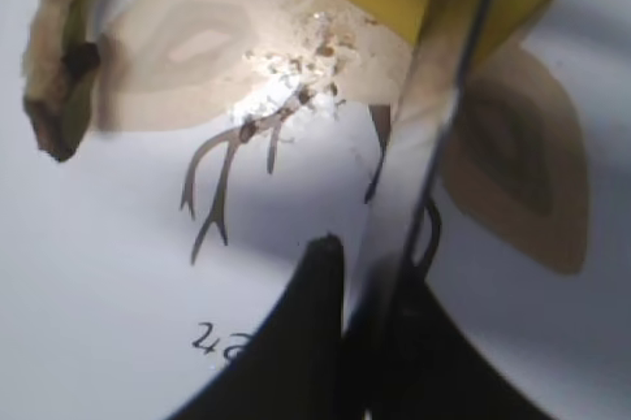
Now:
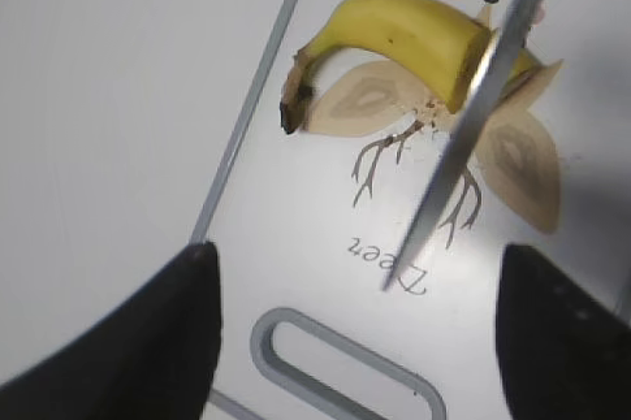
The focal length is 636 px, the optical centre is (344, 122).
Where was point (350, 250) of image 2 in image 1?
[197, 345]
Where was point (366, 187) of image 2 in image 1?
[213, 225]
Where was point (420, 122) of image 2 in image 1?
[309, 88]
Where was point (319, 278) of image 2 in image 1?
[148, 399]
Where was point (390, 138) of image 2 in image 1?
[251, 124]
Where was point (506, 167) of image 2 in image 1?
[485, 159]
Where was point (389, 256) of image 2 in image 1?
hidden
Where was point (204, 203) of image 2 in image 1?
out of view
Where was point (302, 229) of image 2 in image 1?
[99, 315]
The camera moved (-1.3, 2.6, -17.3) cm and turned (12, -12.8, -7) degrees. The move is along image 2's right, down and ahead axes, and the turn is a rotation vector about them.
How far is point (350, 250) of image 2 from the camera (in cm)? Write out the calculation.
In image 1: (197, 345)
Lens distortion: small
Corrected for the turn = (197, 345) rotated by (-12, 12.8, 7) degrees = (299, 486)
Parallax in y = 486 − 250 = 236 px
Pixels from centre = 486 − 122 = 364 px
Depth = (focal length × move down − pixels from centre × move ahead) / parallax = (636 × 2.6 − 364 × (-17.3)) / 236 = (1653.6 − (-6297.2)) / 236 = 7950.8 / 236 = 33.7 cm
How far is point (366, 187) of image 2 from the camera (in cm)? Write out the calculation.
In image 1: (213, 225)
Lens distortion: small
Corrected for the turn = (213, 225) rotated by (-12, 12.8, 7) degrees = (334, 356)
Parallax in y = 356 − 187 = 169 px
Pixels from centre = 356 − 122 = 234 px
Depth = (focal length × move down − pixels from centre × move ahead) / parallax = (636 × 2.6 − 234 × (-17.3)) / 169 = (1653.6 − (-4048.2)) / 169 = 5701.8 / 169 = 33.7 cm
